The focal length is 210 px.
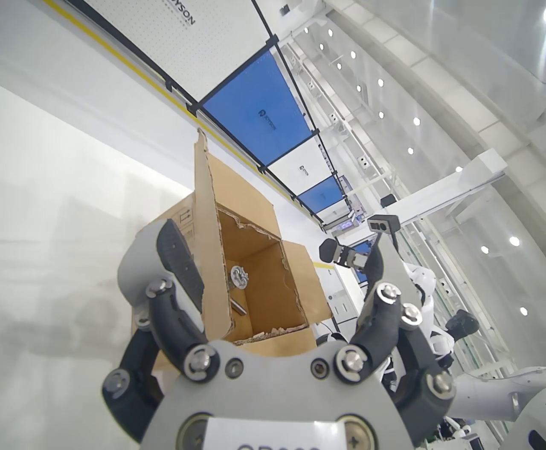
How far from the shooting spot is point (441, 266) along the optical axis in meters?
5.877

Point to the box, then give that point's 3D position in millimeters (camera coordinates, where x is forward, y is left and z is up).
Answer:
[251,204], at (512, 63, 51)

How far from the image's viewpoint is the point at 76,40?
123.0cm

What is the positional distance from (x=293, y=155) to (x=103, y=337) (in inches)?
138.18

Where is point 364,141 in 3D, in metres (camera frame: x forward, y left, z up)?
(6.380, -2.767, 2.648)

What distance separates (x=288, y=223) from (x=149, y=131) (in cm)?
245.7

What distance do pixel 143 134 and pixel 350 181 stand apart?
19.245 feet

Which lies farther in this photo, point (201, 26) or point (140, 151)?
point (201, 26)

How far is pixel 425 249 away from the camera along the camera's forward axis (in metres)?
6.177

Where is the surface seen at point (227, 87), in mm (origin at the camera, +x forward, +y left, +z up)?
(2173, 541, 1511)

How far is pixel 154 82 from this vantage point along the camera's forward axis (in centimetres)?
184.2

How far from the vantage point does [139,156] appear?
52.11 inches

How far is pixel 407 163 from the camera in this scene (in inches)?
234.96

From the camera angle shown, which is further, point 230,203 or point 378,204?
point 378,204

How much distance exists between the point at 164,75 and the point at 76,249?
2306mm

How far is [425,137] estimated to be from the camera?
16.924ft

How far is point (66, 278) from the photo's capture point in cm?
26.2

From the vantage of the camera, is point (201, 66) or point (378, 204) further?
point (378, 204)
